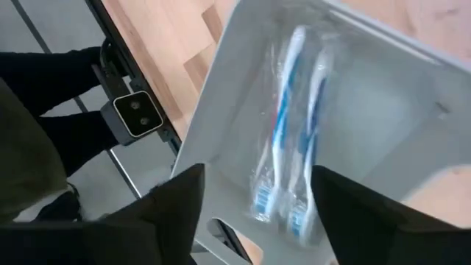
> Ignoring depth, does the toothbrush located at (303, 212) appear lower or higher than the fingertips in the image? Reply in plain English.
The toothbrush located at (303, 212) is lower in the image.
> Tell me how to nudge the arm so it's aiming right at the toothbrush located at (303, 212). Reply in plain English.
That's 5.8 centimeters to the right and 10.4 centimeters down.
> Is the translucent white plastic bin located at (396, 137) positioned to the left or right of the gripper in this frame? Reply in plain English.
Going by the photo, right.
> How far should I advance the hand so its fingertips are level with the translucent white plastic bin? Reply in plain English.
Estimated 7.3 centimeters.
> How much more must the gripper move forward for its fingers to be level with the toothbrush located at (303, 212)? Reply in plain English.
Approximately 10.3 centimeters.
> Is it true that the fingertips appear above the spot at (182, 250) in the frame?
Yes.
